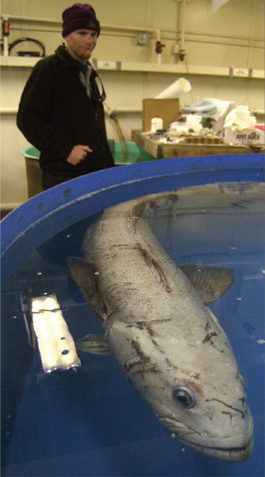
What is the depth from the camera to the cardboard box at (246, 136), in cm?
255.5
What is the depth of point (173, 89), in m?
3.260
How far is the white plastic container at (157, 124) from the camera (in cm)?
303.5
